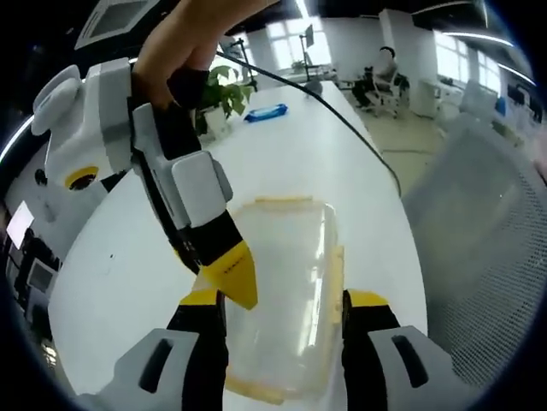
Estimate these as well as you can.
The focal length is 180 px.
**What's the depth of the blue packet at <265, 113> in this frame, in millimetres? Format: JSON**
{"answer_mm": 664}

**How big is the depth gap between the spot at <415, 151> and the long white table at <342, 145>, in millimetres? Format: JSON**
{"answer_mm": 1309}

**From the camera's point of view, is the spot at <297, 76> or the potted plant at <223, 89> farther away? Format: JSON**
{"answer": "spot at <297, 76>"}

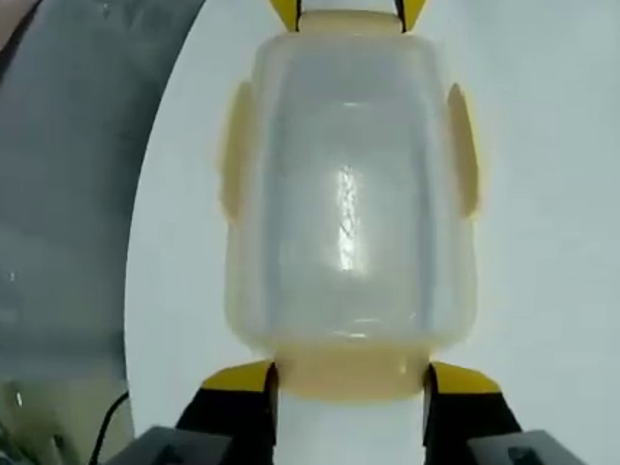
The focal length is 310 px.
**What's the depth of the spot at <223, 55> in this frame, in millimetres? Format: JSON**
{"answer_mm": 253}

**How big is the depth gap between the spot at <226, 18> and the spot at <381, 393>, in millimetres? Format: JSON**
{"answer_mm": 158}

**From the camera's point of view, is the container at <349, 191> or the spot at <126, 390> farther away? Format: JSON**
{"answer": "spot at <126, 390>"}

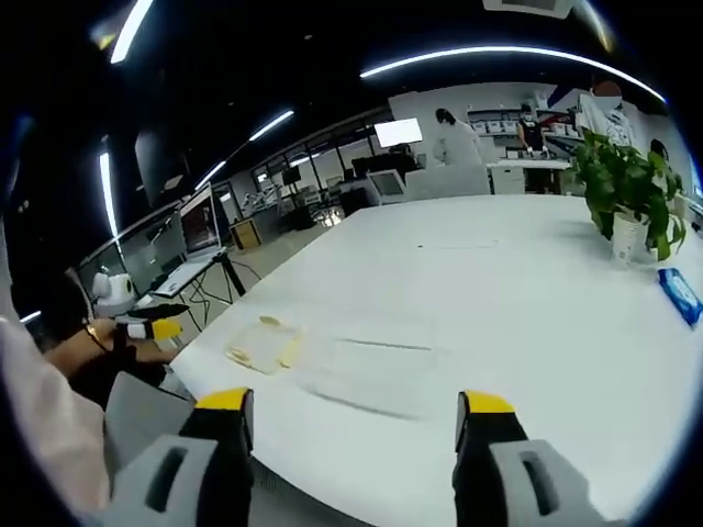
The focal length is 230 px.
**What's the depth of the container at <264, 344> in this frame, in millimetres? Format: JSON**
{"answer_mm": 426}

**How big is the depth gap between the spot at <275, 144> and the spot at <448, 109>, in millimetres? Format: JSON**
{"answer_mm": 1115}

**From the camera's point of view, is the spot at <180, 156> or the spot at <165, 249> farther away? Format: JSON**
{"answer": "spot at <165, 249>"}

